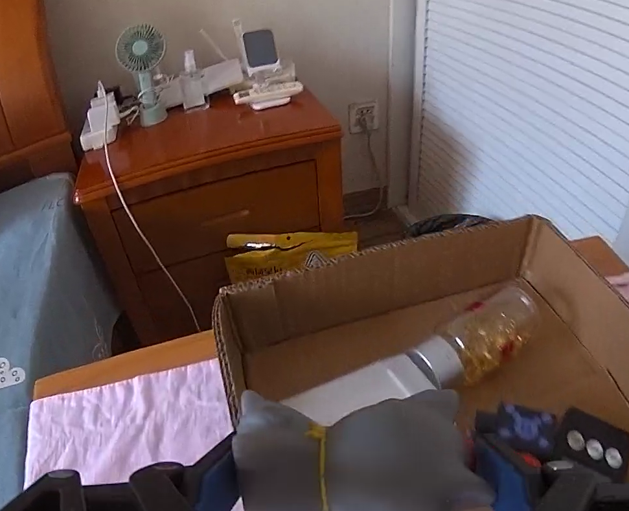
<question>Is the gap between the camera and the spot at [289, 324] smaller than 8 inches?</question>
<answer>no</answer>
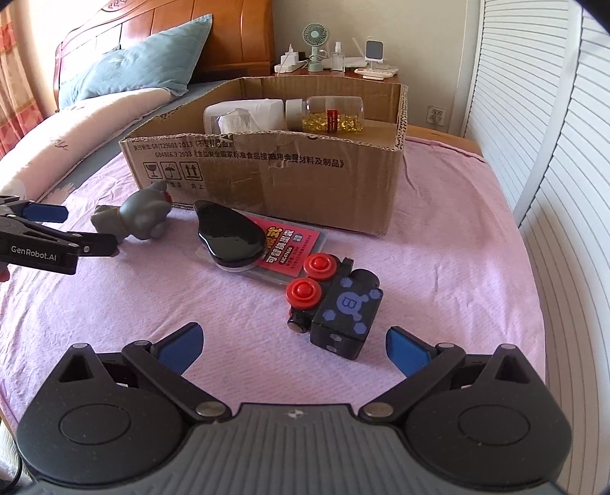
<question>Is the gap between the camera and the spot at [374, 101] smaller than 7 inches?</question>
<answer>no</answer>
